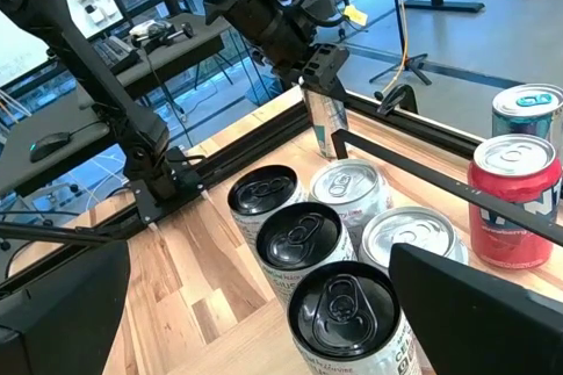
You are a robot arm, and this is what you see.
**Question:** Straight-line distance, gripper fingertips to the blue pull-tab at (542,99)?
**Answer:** 35.7 cm

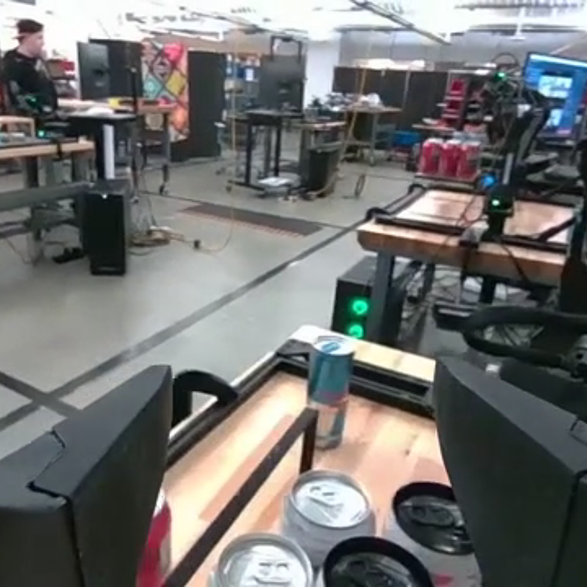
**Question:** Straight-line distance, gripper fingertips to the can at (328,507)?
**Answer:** 27.4 cm

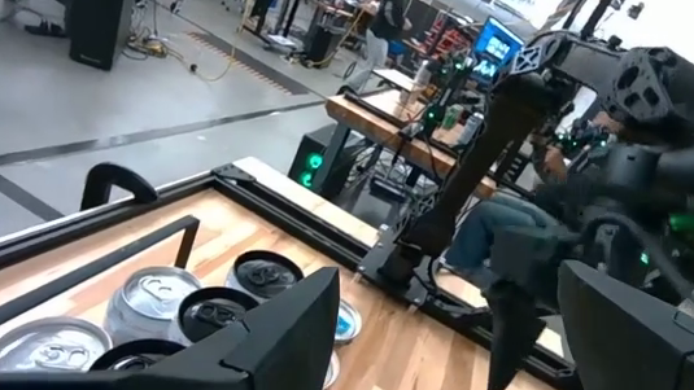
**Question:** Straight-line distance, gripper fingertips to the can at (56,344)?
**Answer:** 24.7 cm

